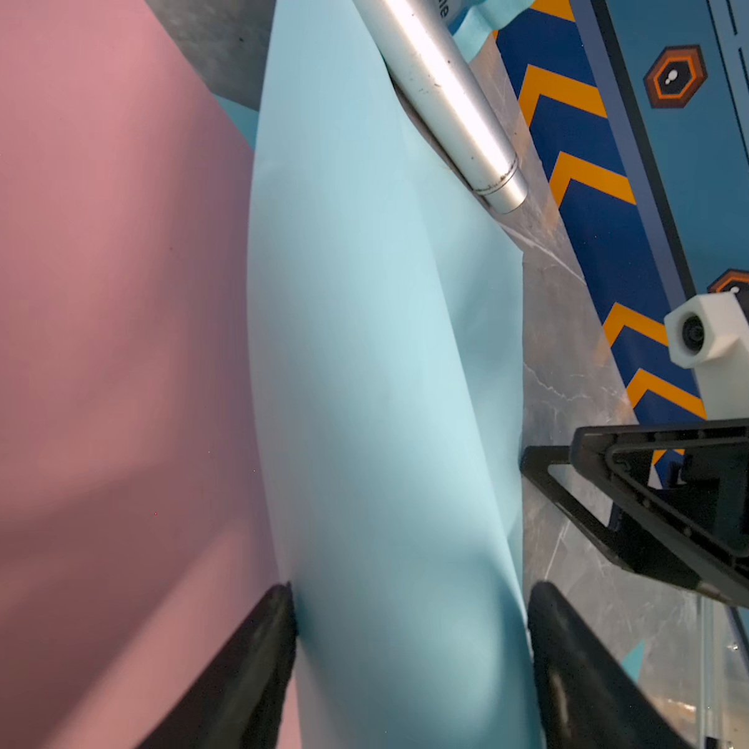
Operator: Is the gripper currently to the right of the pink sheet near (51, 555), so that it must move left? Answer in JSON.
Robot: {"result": true}
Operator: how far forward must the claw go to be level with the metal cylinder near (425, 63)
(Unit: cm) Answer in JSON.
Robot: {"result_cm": 18.1}
